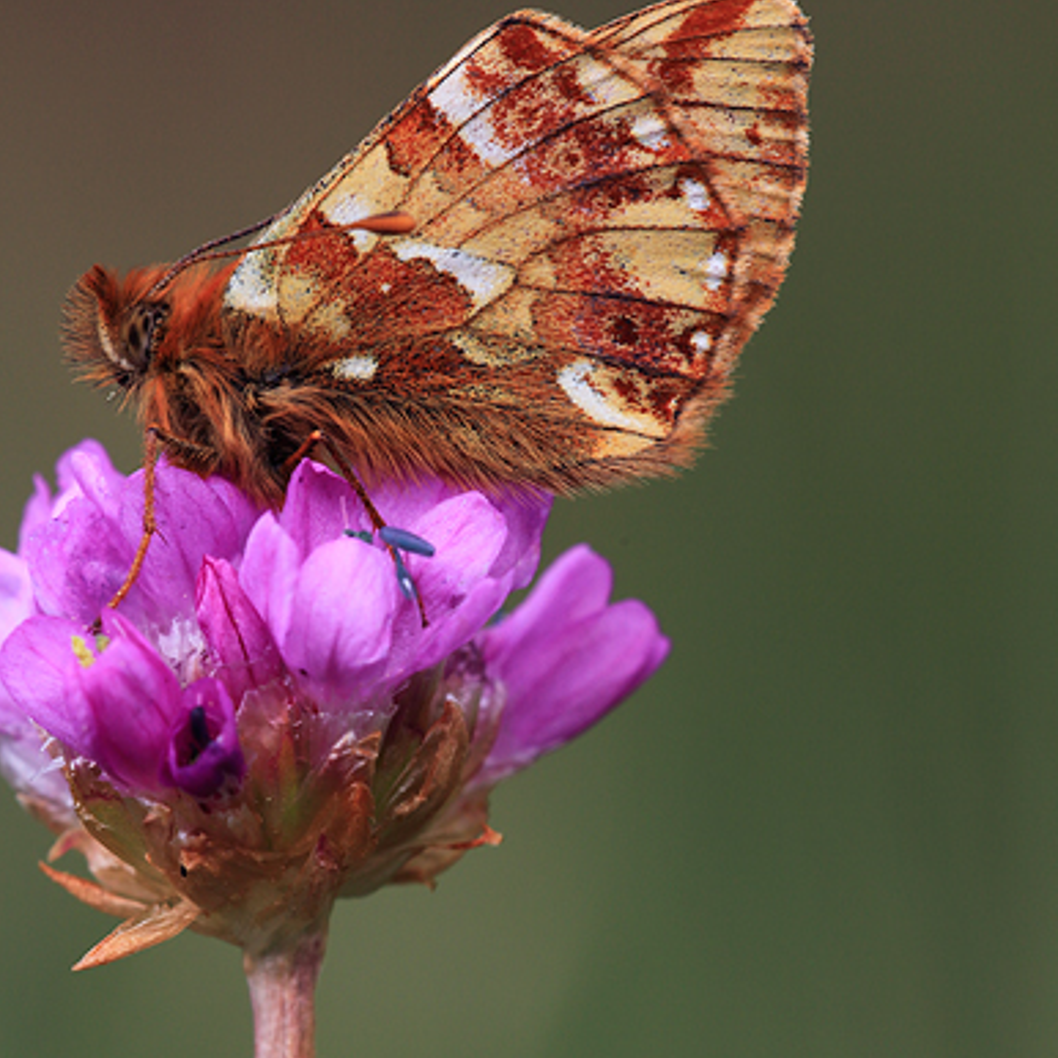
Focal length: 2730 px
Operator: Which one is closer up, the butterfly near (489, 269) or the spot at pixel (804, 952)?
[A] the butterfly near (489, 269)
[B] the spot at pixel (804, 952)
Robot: A
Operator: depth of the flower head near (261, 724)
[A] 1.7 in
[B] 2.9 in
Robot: B
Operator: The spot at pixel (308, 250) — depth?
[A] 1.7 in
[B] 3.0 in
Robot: B
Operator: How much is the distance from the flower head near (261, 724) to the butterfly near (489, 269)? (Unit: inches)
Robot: 0.6 in
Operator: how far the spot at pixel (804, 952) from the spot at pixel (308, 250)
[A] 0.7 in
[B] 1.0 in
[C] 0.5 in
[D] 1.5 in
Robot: D
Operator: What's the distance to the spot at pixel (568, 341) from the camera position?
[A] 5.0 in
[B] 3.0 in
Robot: B
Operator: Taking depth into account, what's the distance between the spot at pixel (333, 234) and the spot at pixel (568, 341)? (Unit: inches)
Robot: 0.3 in
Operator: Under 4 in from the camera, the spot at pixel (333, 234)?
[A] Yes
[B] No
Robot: A
